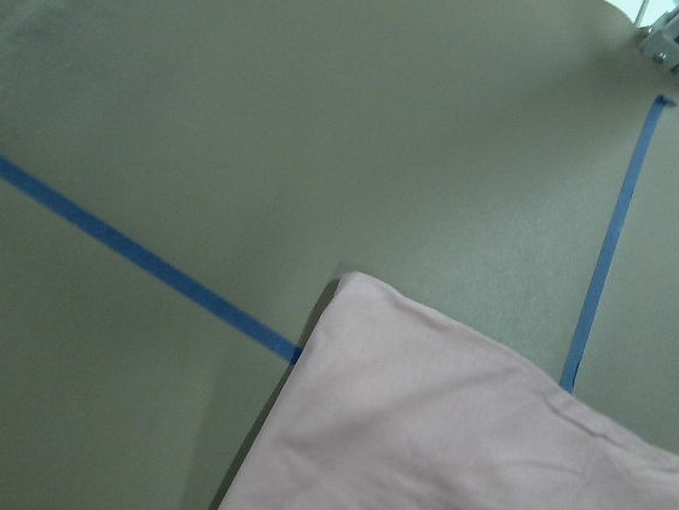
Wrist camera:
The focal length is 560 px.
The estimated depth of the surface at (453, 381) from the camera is 277 mm.
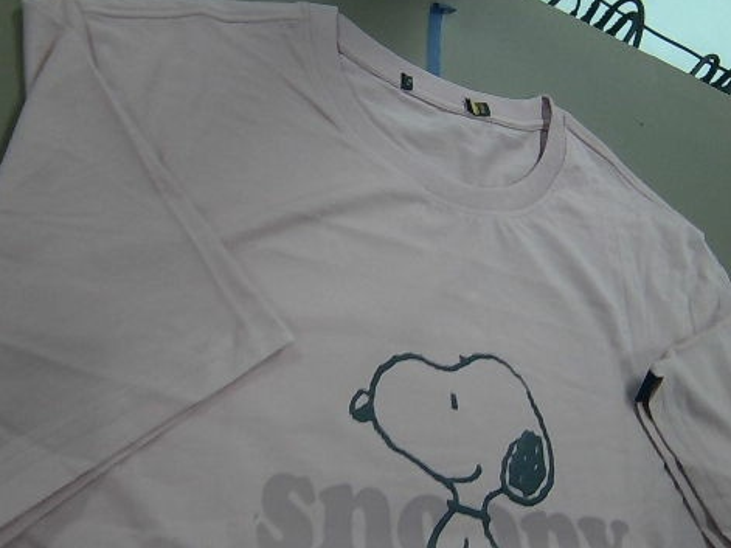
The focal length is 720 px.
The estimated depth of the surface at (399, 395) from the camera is 349 mm.
